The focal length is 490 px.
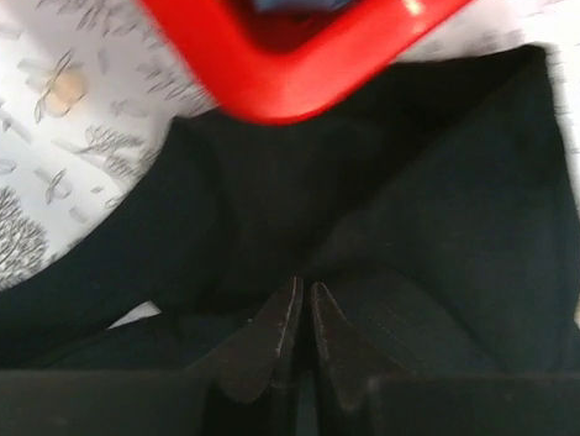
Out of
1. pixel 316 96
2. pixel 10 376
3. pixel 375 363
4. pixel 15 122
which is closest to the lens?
pixel 10 376

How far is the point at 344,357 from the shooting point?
3.36 inches

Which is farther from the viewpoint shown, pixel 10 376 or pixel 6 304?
pixel 6 304

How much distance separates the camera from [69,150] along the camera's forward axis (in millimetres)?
174

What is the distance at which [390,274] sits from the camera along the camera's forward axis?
0.572 feet

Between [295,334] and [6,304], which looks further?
[6,304]

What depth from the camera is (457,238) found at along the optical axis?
0.18 metres

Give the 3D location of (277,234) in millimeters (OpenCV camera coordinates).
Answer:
(-5, 6, 184)

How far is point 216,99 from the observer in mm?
102

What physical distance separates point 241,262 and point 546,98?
0.12m

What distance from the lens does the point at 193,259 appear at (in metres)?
0.19

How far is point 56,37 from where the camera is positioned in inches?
6.46

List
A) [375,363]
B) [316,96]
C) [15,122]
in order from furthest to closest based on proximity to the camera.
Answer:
1. [15,122]
2. [316,96]
3. [375,363]

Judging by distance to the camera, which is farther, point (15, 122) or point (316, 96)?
point (15, 122)

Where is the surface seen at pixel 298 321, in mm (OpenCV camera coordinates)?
(2, 24, 113)

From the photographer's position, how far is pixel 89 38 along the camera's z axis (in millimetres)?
166

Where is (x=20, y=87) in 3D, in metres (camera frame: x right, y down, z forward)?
(-0.091, -0.044, 0.166)

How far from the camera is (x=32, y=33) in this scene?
6.41 inches

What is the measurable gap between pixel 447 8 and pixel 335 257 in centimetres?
8.8

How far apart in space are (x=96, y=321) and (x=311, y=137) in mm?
108

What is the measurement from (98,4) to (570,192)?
0.18 meters

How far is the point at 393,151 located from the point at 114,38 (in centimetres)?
10.4

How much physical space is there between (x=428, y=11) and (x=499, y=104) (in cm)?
7.7
